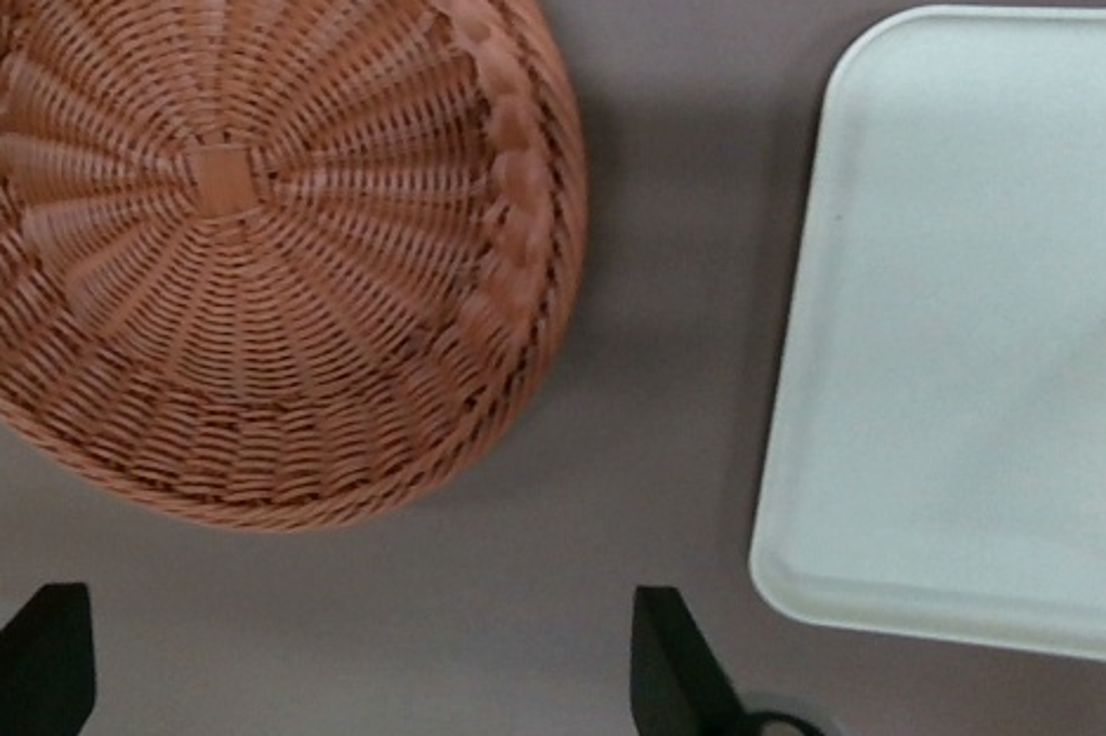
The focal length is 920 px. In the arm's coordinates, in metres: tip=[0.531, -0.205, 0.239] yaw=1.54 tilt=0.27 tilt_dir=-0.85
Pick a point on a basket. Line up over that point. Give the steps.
Basket: pixel (208, 149)
Spot straight below the gripper: (507, 258)
Error right in the image: about -0.126 m
Error up in the image: about 0.036 m
Image right, in the arm's axes = (cos(yaw), sin(yaw)) = (cos(1.54), sin(1.54)) = (0.031, 1.000)
Image up, in the arm's axes = (-sin(yaw), cos(yaw)) = (-1.000, 0.031)
Move = error right * image right + error up * image up = -0.126 * (0.031, 1.000) + 0.036 * (-1.000, 0.031) = (-0.040, -0.125) m
Target = tip + move = (0.531, -0.205) + (-0.040, -0.125) = (0.491, -0.330) m
Length of the move = sqrt((-0.040)^2 + (-0.125)^2) = 0.131 m
Lined up already (within 0.02 m)? 0.131 >= 0.02, so no
